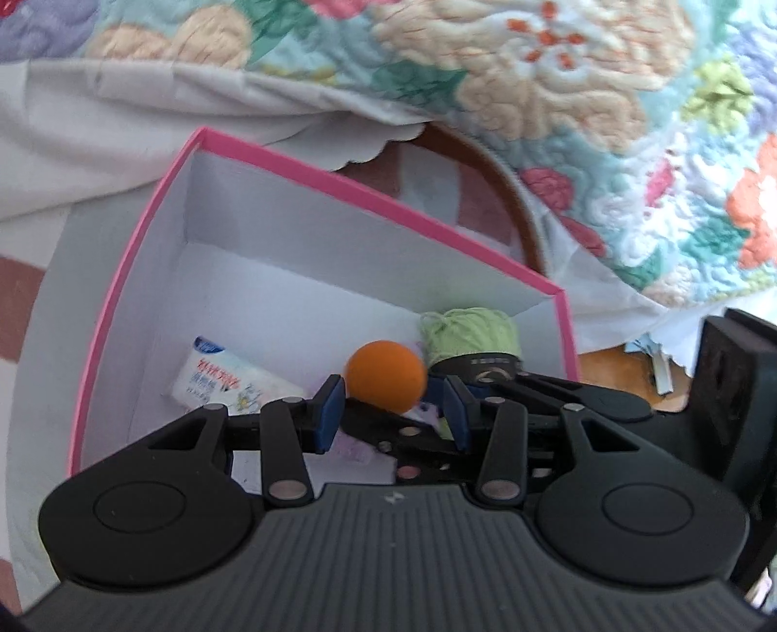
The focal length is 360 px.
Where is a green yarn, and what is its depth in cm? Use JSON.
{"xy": [476, 330], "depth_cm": 25.9}
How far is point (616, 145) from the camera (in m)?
0.171
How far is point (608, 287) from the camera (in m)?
0.294
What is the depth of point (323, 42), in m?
0.171
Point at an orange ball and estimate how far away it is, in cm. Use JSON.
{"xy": [384, 374], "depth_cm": 17.3}
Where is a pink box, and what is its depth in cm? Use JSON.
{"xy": [268, 255], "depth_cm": 24.8}
